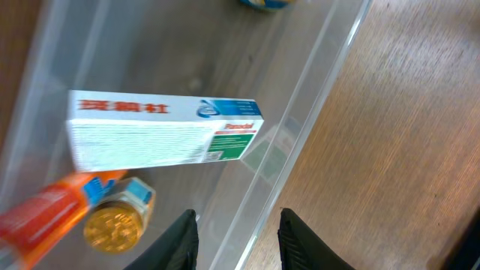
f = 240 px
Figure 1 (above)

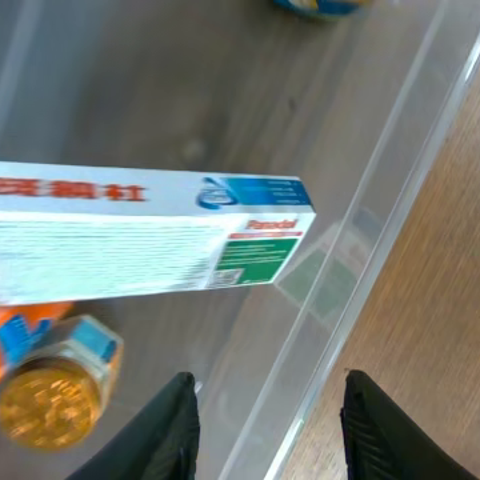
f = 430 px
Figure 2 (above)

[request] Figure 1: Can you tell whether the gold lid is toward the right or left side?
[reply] Left.
